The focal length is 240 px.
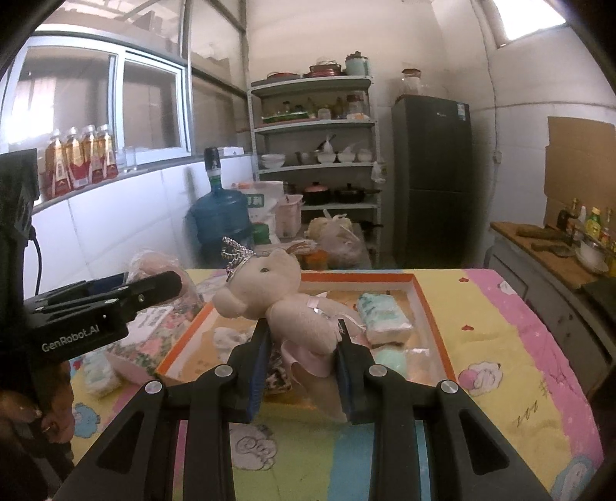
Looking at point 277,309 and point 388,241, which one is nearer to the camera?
point 277,309

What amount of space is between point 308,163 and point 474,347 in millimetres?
1866

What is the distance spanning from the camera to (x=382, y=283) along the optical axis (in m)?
0.353

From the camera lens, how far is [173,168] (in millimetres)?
837

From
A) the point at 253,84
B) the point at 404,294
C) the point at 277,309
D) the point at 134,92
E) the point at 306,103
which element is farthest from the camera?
the point at 306,103

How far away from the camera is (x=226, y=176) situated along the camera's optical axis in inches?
52.89

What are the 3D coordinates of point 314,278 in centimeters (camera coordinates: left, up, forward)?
(-1.8, -2.4, 37.2)

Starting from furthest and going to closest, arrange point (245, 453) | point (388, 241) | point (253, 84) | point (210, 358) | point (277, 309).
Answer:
1. point (388, 241)
2. point (253, 84)
3. point (210, 358)
4. point (245, 453)
5. point (277, 309)

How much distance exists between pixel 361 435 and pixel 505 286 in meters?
0.377

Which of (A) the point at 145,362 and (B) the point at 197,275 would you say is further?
(B) the point at 197,275

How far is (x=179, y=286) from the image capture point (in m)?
0.149

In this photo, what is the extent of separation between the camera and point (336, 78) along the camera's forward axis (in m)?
1.410

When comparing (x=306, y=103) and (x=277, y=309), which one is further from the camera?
(x=306, y=103)

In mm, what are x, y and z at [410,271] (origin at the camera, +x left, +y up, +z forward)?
(-200, -15, 414)

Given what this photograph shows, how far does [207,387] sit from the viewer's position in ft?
0.210

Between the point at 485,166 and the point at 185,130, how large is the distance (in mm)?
2113

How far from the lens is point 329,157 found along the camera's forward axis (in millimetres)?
1730

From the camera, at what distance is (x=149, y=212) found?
0.717 metres

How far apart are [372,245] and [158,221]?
169.7cm

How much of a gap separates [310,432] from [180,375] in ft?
0.528

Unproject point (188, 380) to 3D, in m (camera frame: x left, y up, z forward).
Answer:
(0.130, -0.132, 0.223)

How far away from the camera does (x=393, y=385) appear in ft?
0.212

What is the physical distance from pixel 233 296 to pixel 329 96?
2.249 meters
